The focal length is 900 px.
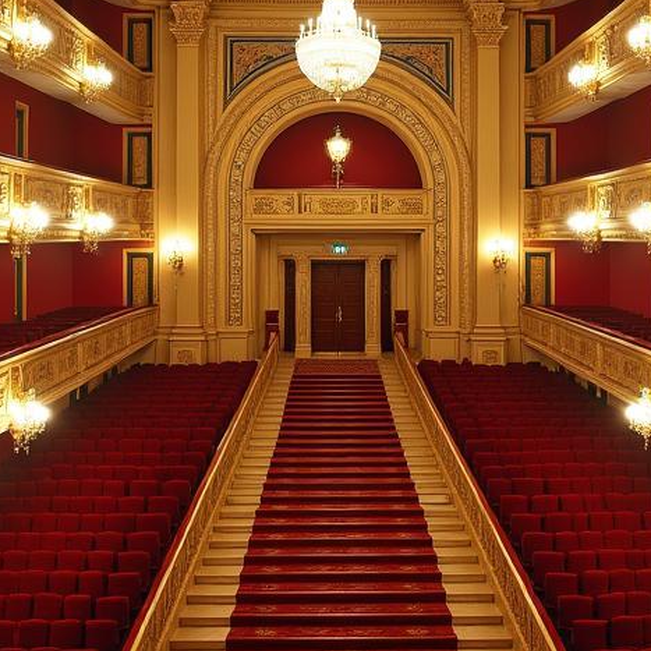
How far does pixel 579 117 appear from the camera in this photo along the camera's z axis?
18.6m

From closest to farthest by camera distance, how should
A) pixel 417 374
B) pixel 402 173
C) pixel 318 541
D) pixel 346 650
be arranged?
pixel 346 650
pixel 318 541
pixel 417 374
pixel 402 173

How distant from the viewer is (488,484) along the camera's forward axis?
11.0 metres

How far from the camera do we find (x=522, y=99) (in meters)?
18.7

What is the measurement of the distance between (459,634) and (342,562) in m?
1.83

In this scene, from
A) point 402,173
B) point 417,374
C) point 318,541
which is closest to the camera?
point 318,541

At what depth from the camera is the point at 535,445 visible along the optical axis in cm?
1259

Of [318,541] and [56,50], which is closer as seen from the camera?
[318,541]

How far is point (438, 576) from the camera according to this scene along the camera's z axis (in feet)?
33.3

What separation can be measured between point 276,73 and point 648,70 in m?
8.56

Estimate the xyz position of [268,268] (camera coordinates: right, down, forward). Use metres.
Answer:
(-1.32, -1.37, 20.88)

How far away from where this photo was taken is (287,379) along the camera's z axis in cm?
1868

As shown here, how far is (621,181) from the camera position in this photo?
12987mm

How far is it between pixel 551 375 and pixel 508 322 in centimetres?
180

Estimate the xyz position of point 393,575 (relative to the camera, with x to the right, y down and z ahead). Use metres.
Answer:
(0.77, 2.74, 10.23)

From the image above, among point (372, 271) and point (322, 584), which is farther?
point (372, 271)

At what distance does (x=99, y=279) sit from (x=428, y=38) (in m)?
8.57

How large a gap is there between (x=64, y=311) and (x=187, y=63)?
5.84 metres

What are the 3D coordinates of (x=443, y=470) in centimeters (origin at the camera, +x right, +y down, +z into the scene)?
(169, 202, 1291)

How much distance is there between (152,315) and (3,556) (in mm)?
9240

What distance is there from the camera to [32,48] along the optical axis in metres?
11.6

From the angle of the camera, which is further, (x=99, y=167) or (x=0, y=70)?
(x=99, y=167)

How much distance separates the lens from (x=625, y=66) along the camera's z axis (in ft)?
42.7
